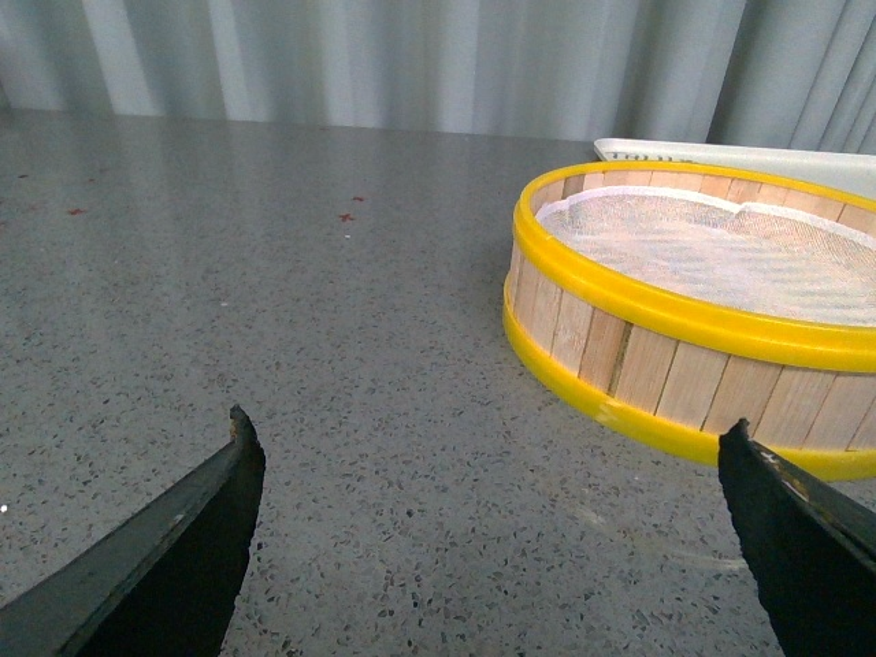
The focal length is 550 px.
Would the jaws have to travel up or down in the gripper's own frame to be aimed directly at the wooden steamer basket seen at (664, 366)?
down
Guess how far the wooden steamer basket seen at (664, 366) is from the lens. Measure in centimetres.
20.8
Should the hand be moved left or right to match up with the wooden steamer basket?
right
